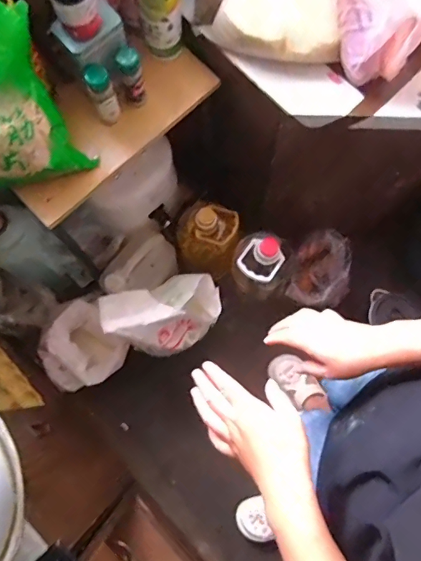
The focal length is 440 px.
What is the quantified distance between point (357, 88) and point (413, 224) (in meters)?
0.563

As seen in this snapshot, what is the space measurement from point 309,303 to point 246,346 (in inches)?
9.72

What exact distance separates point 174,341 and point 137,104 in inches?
20.92

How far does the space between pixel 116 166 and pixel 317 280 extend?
70.1cm

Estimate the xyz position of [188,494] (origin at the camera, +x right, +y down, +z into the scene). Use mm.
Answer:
(-65, 643, 1264)

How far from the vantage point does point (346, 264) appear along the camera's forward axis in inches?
49.27

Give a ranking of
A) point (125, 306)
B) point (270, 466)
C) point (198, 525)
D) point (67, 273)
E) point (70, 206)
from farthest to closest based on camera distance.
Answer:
point (198, 525), point (67, 273), point (125, 306), point (70, 206), point (270, 466)

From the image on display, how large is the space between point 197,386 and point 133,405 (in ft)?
2.916

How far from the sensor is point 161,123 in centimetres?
81.7

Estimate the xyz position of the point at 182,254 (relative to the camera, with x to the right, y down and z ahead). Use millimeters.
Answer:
(-76, -68, 1196)

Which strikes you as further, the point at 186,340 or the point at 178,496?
the point at 178,496

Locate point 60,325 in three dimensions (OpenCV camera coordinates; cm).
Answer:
(-40.1, 12.4, 117.4)

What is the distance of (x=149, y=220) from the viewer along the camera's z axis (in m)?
1.132

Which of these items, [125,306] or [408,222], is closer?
[125,306]

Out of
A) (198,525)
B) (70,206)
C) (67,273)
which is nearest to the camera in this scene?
(70,206)

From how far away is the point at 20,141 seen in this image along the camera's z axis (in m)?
0.651

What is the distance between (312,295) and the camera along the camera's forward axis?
1227mm

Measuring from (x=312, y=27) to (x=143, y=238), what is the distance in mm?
620

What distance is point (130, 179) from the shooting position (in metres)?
1.066

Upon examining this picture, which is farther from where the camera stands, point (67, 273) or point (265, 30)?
point (67, 273)

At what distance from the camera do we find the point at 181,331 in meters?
1.059

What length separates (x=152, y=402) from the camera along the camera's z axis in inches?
51.85

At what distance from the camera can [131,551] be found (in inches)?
40.84
